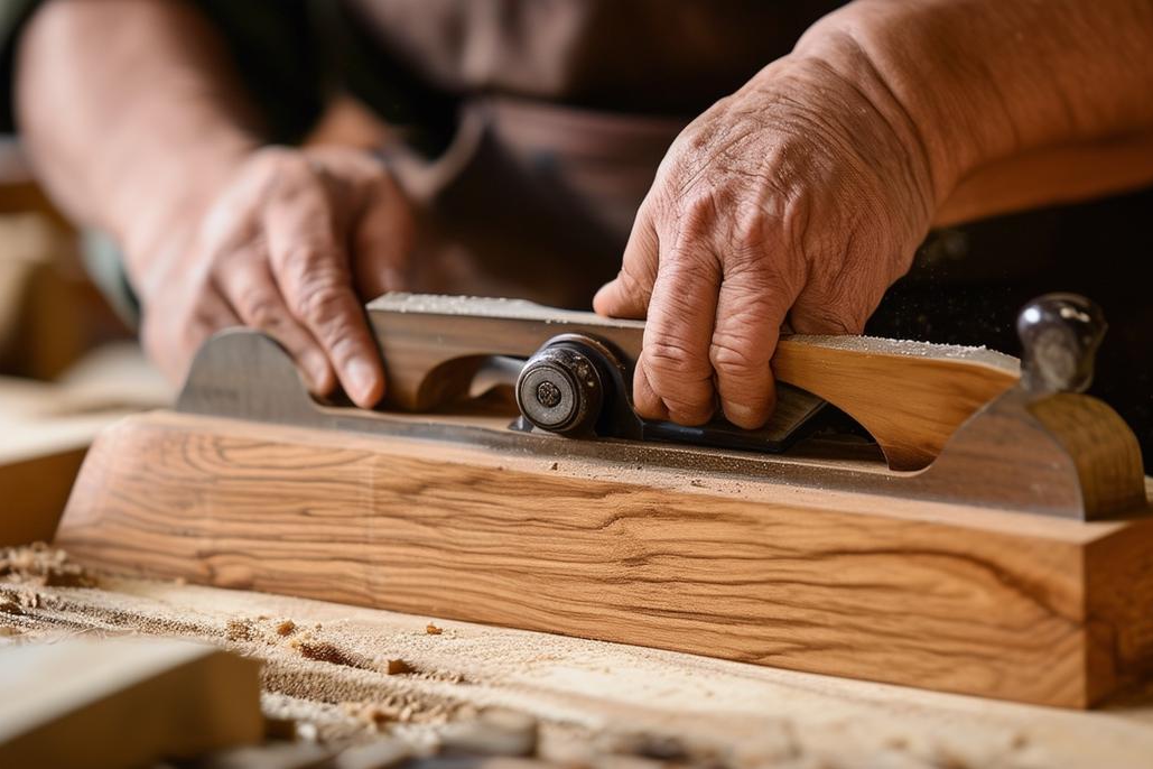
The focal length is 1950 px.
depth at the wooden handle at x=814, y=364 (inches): 24.1
